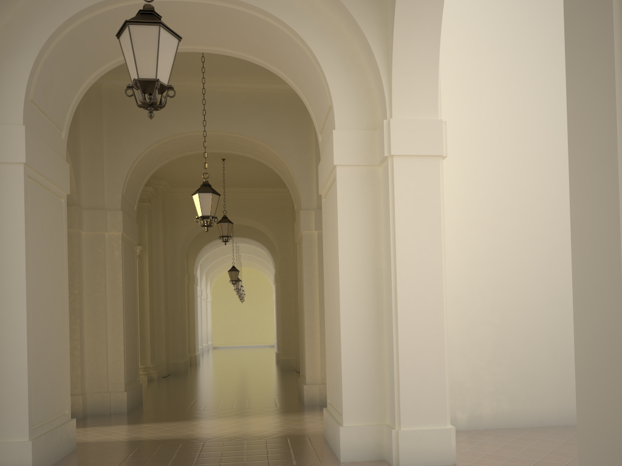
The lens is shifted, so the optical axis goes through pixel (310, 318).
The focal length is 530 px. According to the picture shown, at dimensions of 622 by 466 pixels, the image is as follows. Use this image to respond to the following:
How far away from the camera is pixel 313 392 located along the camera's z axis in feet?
35.6

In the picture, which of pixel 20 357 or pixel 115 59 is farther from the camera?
pixel 115 59

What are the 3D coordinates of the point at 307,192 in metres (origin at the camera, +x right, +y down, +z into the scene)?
(-0.07, -2.58, 10.94)

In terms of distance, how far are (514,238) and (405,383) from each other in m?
3.50

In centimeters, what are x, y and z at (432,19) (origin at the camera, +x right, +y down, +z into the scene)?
(137, -335, 598)

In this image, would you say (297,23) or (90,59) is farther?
(90,59)

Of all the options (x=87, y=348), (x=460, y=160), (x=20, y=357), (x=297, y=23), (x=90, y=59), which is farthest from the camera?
(x=87, y=348)

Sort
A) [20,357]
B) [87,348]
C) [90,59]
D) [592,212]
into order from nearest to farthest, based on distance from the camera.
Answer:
[592,212], [20,357], [90,59], [87,348]

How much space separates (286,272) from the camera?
63.6ft

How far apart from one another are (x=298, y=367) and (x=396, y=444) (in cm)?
1237

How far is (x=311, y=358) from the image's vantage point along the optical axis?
1090 centimetres

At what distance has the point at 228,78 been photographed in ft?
34.7

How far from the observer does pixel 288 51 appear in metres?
6.97

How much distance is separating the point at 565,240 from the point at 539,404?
2564 mm

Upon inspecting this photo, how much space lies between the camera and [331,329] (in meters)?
7.13

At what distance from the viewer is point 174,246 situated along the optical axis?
19.0 metres

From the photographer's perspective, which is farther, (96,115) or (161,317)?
(161,317)

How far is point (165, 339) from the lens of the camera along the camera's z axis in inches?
711

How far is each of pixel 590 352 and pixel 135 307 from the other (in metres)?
10.5

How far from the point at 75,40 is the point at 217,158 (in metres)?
9.18

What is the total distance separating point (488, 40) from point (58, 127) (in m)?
6.42

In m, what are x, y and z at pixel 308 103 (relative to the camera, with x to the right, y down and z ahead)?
(-0.03, -3.08, 7.63)

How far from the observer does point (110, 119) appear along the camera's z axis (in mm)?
10540
